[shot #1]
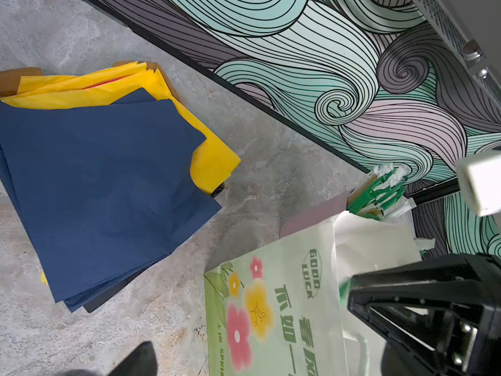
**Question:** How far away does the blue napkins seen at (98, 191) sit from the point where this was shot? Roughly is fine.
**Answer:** I'd estimate 303 millimeters.

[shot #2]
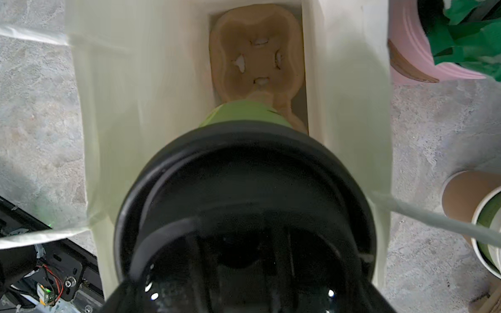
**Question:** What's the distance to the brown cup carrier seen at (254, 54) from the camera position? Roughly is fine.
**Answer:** 343 millimeters from the camera.

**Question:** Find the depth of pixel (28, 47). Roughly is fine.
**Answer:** 413 millimeters.

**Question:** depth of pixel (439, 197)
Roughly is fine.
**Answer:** About 353 millimeters from the camera.

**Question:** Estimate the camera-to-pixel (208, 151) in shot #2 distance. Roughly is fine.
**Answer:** It's roughly 82 millimeters from the lens.

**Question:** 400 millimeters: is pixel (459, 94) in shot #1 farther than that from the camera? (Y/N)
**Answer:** Y.

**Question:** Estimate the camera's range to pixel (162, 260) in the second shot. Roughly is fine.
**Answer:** Around 77 millimeters.

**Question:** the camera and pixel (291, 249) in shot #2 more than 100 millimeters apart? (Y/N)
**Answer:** N.

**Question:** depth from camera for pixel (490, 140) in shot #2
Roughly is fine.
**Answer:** About 332 millimeters from the camera.

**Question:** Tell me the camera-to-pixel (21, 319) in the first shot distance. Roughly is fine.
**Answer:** About 291 millimeters.

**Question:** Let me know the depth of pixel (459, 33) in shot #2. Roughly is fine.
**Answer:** It's 164 millimeters away.

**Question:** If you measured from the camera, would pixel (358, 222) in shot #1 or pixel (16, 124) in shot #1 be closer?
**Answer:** Pixel (358, 222) in shot #1 is in front.

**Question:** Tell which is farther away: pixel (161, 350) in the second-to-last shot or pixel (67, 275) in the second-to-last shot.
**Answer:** It's pixel (161, 350) in the second-to-last shot.

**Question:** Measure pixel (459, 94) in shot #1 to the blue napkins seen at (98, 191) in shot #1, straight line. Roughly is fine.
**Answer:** Roughly 702 millimeters in a straight line.

